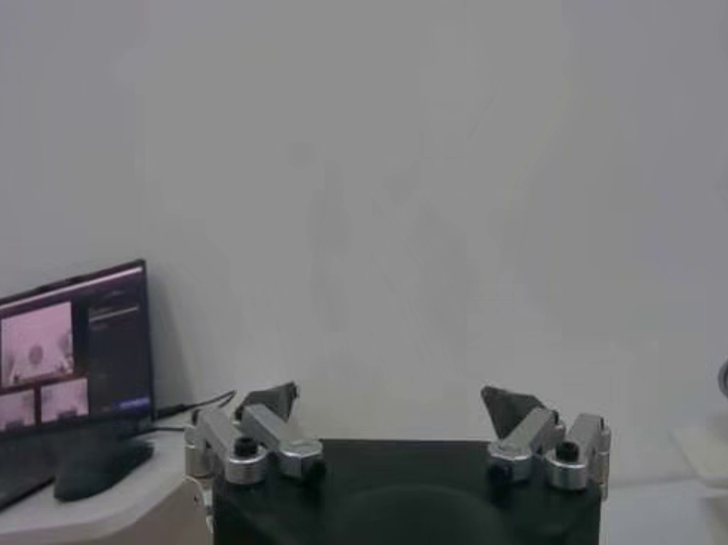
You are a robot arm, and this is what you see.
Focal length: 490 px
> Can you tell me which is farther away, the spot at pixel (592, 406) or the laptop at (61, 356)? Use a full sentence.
When the spot at pixel (592, 406) and the laptop at (61, 356) are compared by camera distance, the farther is the laptop at (61, 356).
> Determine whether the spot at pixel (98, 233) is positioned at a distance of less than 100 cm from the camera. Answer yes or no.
Yes.
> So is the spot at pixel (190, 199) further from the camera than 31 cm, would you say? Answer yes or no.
Yes.
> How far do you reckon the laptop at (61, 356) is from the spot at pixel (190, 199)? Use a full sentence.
Taking depth into account, the laptop at (61, 356) and the spot at pixel (190, 199) are 34 cm apart.
